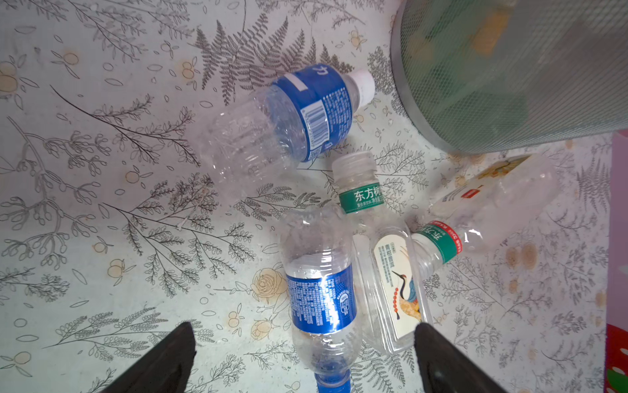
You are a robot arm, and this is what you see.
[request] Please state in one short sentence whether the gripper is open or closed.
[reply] The gripper is open.
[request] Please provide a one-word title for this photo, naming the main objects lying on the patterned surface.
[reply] Bottles
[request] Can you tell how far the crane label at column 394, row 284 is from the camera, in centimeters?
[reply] 18.5
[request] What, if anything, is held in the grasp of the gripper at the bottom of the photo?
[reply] Nothing at all
